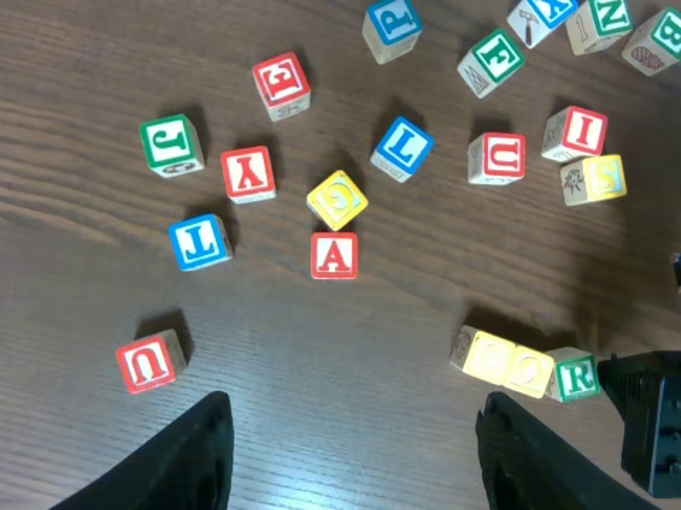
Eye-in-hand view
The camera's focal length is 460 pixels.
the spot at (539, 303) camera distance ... 34 centimeters
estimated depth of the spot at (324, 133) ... 33 centimeters
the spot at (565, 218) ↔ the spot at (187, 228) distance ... 27 centimeters
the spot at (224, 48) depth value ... 33 centimeters
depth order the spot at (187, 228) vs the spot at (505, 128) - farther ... the spot at (505, 128)
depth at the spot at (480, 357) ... 31 centimeters
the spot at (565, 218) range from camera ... 35 centimeters
